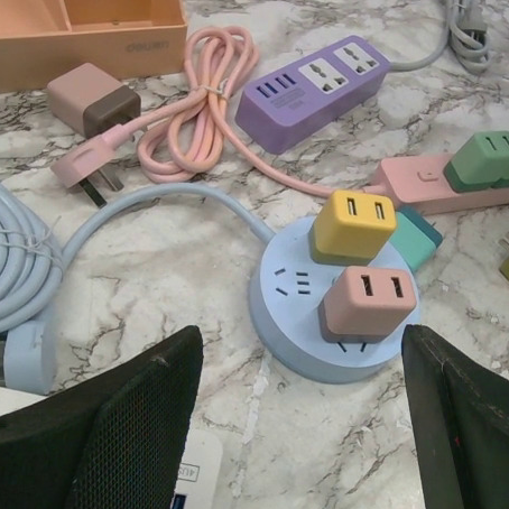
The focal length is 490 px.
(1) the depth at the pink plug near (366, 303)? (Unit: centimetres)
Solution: It's about 25.0 cm away.
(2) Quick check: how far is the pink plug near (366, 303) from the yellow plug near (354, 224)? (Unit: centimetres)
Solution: Just about 5.1 cm.
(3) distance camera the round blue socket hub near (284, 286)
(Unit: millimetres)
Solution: That's 292 mm.
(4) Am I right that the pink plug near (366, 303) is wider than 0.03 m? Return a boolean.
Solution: True
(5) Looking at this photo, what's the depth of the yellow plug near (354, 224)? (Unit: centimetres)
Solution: Its depth is about 27.6 cm.
